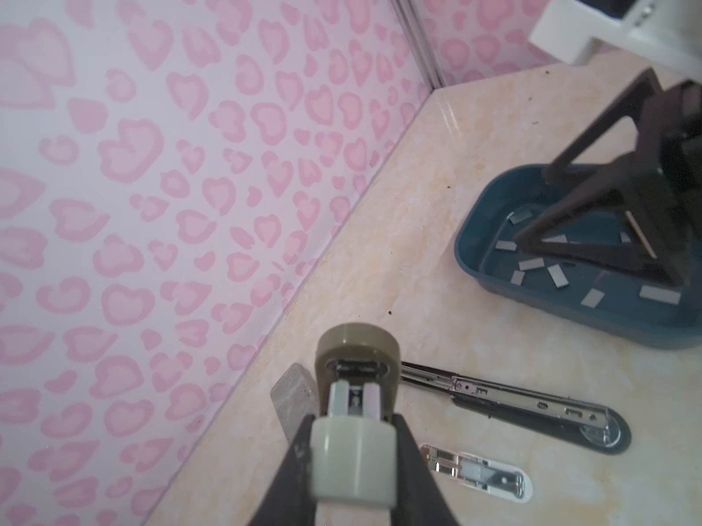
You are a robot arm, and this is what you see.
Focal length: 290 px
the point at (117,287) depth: 47.8 cm.
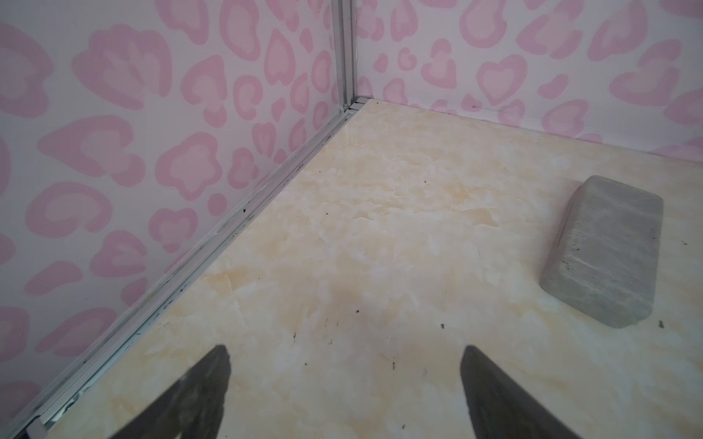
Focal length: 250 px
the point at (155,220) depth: 31.2 cm.
